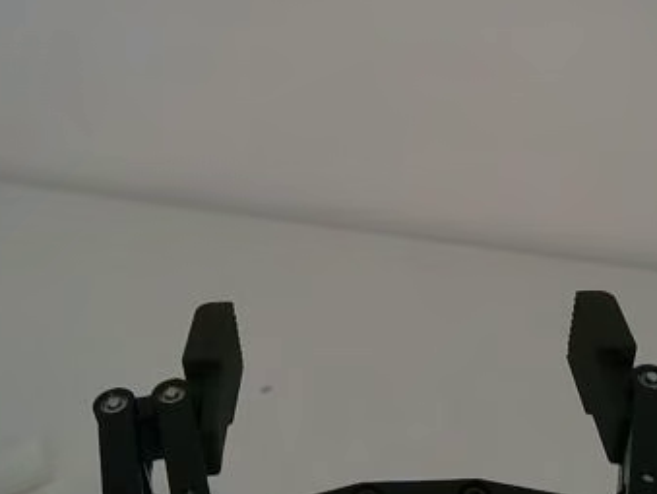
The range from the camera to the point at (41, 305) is 0.396 meters.
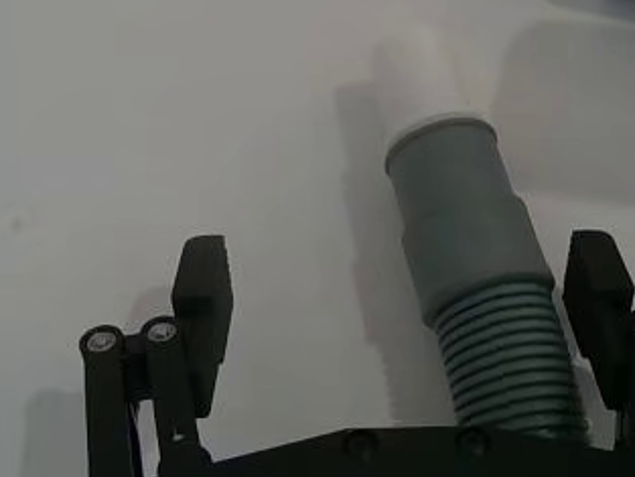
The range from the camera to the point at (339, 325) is 0.134 meters.
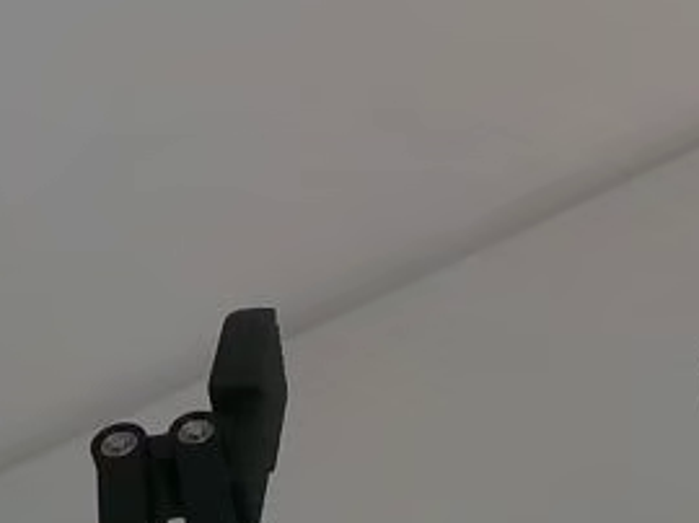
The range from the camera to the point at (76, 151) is 0.359 meters.
